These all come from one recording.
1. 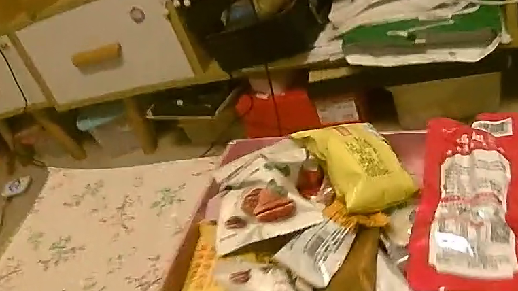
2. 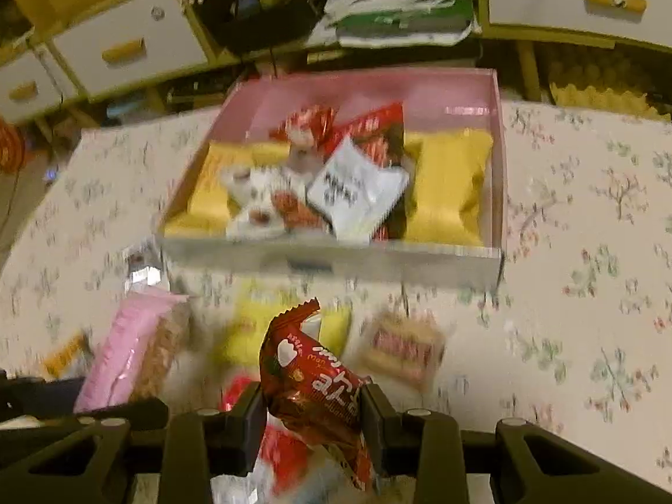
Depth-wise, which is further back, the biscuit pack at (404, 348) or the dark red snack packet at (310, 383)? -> biscuit pack
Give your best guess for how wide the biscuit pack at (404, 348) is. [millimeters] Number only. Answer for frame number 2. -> 49
